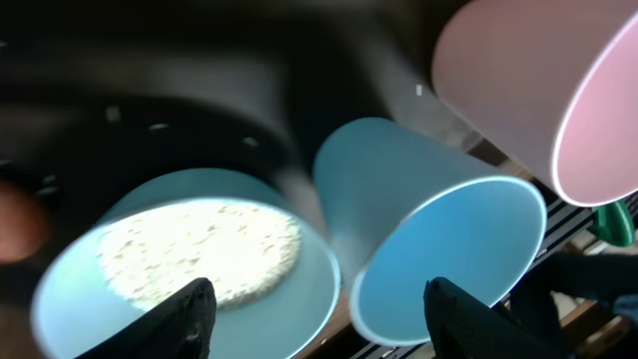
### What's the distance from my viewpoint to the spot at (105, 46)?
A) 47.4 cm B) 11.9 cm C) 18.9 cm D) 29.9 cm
B)

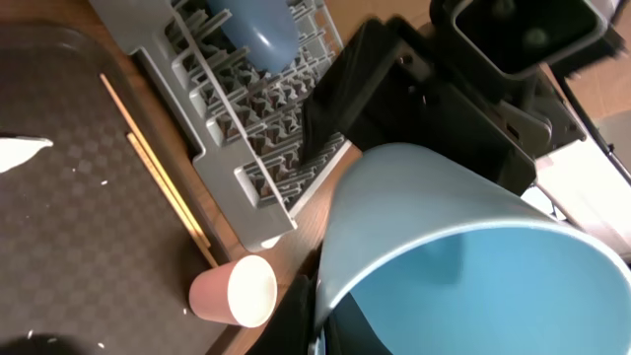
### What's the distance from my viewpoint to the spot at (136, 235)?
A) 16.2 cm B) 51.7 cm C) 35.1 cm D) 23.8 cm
C)

